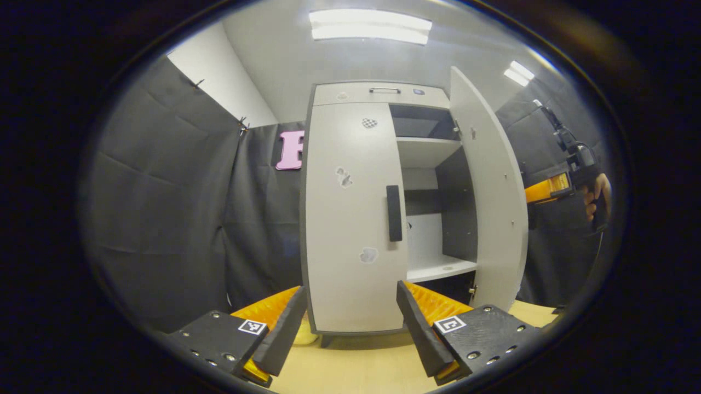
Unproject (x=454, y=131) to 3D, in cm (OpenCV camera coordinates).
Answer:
(37.1, -27.2, 49.1)

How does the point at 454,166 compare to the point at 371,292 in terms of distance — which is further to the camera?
the point at 454,166

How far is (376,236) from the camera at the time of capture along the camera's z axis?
0.43 meters

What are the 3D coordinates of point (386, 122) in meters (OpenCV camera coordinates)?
(0.118, -0.275, 0.498)

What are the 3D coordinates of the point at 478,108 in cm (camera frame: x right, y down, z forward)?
(37.4, -29.8, 33.5)

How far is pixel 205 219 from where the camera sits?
2.382 ft

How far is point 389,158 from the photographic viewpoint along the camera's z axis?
18.47 inches

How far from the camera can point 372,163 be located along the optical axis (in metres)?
0.47

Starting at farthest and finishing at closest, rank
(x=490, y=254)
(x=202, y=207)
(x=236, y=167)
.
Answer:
(x=236, y=167) > (x=202, y=207) > (x=490, y=254)

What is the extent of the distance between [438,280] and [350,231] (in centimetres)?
43.0

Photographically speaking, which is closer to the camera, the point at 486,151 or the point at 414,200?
the point at 486,151

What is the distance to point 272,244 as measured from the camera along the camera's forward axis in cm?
93.7

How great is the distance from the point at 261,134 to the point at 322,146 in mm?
998

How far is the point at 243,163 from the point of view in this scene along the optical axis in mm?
1051

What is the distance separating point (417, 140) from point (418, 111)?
170 millimetres

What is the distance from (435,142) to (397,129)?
0.780 feet

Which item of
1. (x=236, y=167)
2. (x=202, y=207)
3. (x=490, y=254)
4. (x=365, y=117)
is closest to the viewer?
(x=490, y=254)

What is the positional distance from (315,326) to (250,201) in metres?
0.91

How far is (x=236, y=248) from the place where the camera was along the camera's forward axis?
2.900ft

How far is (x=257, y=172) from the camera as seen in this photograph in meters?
1.07

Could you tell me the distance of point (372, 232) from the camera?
0.43m

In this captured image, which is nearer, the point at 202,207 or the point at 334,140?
the point at 334,140

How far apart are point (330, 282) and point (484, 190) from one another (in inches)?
20.04
